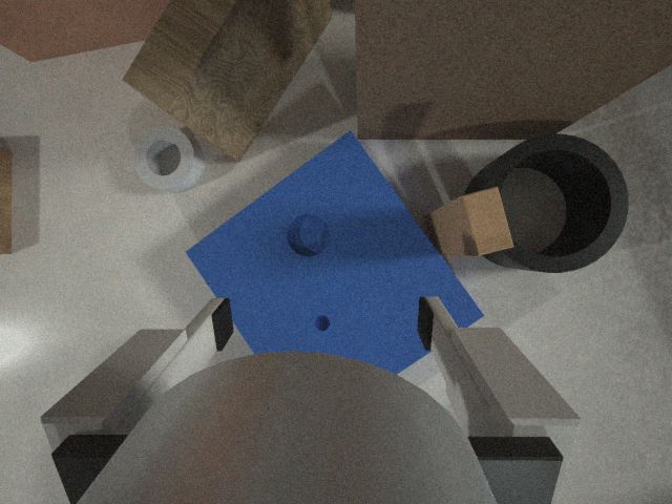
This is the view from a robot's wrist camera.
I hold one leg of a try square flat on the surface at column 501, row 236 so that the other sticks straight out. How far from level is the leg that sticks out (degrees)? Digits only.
90
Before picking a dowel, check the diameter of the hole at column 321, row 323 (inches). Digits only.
0.5
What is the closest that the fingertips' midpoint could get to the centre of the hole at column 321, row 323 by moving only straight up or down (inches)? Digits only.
1.2
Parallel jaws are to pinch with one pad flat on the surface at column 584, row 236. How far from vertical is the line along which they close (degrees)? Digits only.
90
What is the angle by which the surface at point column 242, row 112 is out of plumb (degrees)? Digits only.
0
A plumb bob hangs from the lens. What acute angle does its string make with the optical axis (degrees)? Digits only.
4
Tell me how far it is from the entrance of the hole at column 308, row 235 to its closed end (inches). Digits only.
0.2
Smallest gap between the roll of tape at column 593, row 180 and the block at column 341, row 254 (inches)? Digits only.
1.3
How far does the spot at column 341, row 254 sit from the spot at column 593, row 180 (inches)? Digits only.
7.6
